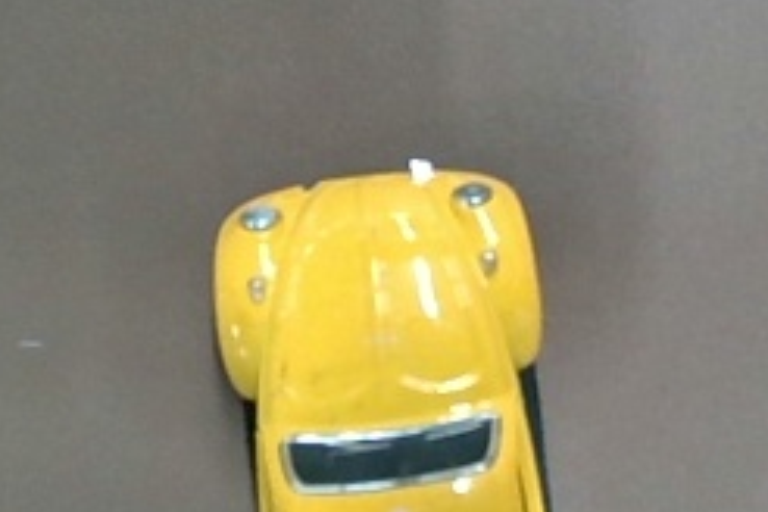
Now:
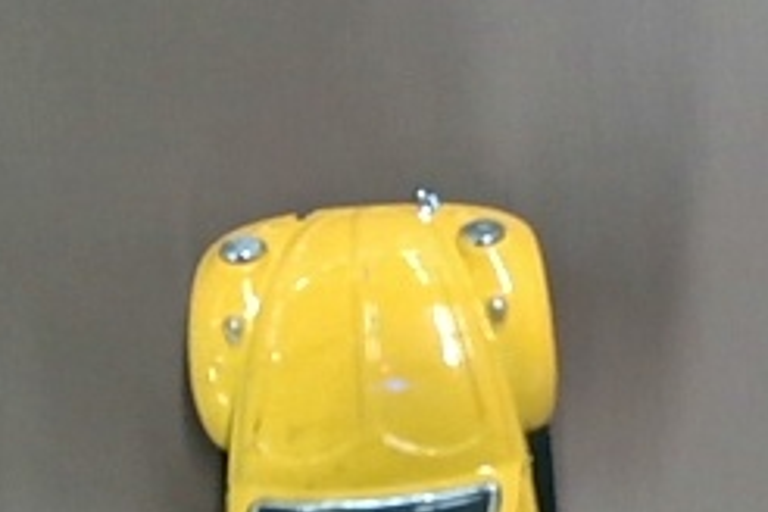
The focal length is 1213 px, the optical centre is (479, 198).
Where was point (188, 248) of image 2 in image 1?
[207, 213]
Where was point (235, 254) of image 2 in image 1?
[253, 222]
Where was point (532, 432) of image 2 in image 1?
[522, 370]
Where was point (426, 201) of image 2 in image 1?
[419, 168]
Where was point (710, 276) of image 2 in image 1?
[668, 220]
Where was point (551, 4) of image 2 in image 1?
out of view
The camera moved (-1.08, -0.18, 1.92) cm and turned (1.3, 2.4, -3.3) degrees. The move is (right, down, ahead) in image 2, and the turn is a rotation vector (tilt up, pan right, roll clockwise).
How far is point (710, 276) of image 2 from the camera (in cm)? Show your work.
In image 1: (668, 220)
Lens distortion: small
With the camera's turn undone = (668, 220) rotated by (-1.3, -2.4, 3.3) degrees = (614, 257)
Disparity in x = 614 − 710 = -96 px
Pixels from centre = 614 − 479 = 135 px
Depth = (focal length × move right − pixels from centre × move ahead) / disparity = (1213 × (-1.08) − 135 × 1.92) / (-96) = (-1310.04 − 259.2) / (-96) = -1569.24 / (-96) = 16.3 cm
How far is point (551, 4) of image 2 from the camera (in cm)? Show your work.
In image 1: out of view, so can't triangulate
Depth by eye ≈ 16.5 cm
